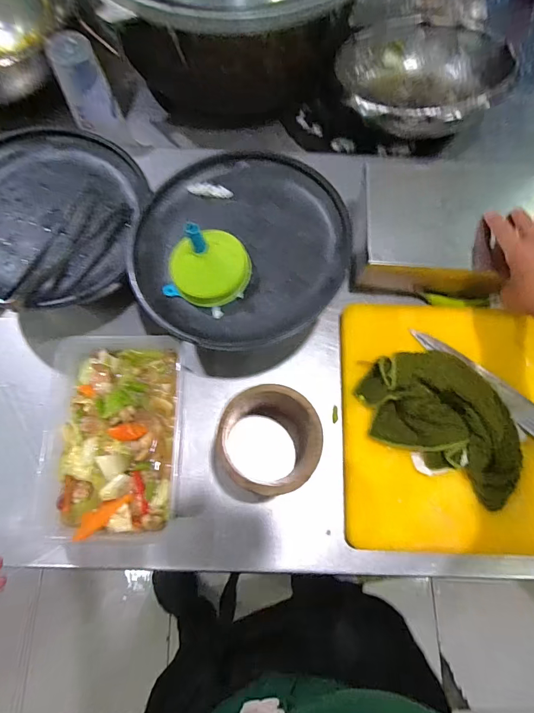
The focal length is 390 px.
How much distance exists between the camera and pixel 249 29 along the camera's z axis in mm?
569

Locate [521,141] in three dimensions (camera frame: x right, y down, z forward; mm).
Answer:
(508, -428, 787)

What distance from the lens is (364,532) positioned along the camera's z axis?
17.98 inches

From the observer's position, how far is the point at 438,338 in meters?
0.518

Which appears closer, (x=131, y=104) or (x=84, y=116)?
(x=84, y=116)

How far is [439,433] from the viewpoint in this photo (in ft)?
1.503

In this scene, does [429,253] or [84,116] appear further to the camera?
[84,116]

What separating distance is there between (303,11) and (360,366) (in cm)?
52.2

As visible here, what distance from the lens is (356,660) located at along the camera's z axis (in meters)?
0.392

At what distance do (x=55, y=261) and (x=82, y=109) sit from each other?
30.6 centimetres

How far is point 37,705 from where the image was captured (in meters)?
1.178

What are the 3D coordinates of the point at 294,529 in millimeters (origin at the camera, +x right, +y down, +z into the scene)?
(33, 206, 473)

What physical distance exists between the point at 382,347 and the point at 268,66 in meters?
0.491

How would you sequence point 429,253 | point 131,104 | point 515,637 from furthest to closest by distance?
point 515,637 > point 131,104 > point 429,253

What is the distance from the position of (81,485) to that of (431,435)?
404 millimetres

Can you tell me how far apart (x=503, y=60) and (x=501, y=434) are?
644 mm

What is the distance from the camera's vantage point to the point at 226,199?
1.593 ft

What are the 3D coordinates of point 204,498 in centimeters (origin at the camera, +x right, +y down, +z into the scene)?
(-7.6, 17.1, 47.6)

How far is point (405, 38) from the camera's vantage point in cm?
72.3

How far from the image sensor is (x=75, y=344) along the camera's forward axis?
0.472 m

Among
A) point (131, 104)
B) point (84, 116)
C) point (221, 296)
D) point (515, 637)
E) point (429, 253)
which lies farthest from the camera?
point (515, 637)

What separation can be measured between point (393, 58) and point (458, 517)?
31.00 inches

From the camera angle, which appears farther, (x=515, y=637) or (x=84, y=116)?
(x=515, y=637)
